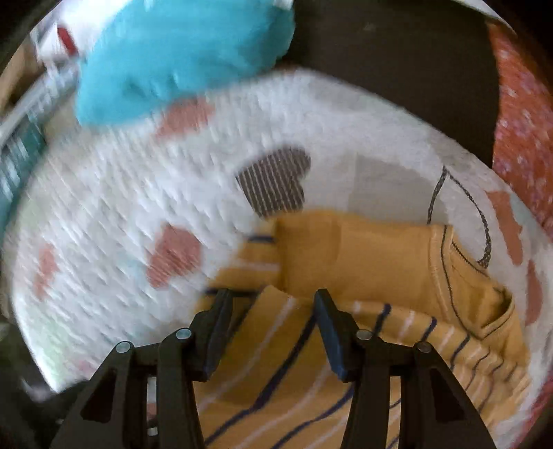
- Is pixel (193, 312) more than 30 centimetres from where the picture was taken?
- no
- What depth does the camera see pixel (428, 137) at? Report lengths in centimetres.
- 19.8 centimetres
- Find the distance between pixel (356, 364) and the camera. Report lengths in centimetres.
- 6.5 centimetres
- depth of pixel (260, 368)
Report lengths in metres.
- 0.111 metres
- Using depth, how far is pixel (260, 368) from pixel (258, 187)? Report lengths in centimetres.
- 14.6 centimetres
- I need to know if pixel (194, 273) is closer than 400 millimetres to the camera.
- yes
